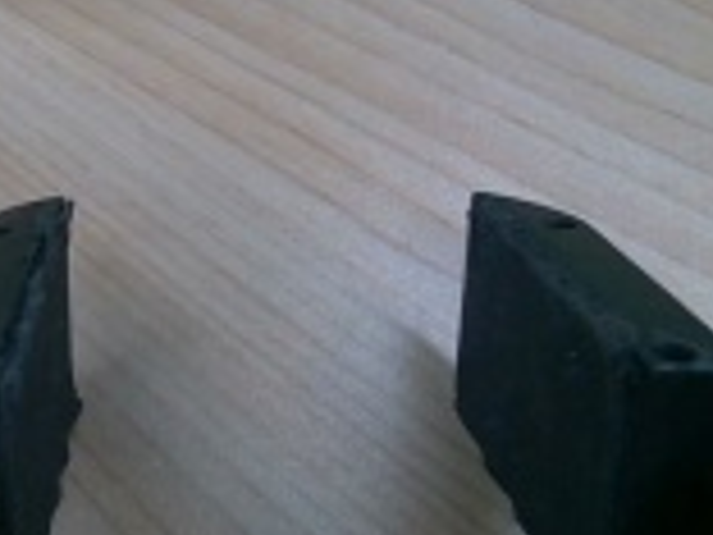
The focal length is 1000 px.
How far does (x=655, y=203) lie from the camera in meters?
0.131

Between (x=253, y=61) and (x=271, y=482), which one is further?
(x=253, y=61)

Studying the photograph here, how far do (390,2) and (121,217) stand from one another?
0.051 m

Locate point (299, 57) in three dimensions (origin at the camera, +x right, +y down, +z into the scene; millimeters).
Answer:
(-8, -29, 134)

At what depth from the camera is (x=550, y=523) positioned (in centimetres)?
8.1

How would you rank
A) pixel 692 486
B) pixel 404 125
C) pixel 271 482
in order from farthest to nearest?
1. pixel 404 125
2. pixel 271 482
3. pixel 692 486

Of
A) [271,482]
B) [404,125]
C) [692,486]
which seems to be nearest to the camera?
[692,486]

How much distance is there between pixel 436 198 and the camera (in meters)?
0.126

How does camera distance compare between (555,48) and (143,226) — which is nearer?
(143,226)

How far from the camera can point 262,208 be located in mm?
122

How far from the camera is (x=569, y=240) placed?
8.6cm

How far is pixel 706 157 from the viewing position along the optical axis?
0.443 ft

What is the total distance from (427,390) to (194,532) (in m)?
0.030

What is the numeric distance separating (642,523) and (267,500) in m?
0.043

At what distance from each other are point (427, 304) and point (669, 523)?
0.160 feet

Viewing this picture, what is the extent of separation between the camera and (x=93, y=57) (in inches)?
5.10

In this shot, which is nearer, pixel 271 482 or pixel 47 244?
pixel 47 244

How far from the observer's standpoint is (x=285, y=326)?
115mm

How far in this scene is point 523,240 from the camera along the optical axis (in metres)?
0.086

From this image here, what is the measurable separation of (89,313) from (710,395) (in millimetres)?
68

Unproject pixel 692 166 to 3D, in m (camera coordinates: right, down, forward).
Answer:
(0.042, -0.013, 0.134)

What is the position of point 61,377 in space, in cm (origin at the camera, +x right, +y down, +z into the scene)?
(-2.6, 1.0, 8.4)
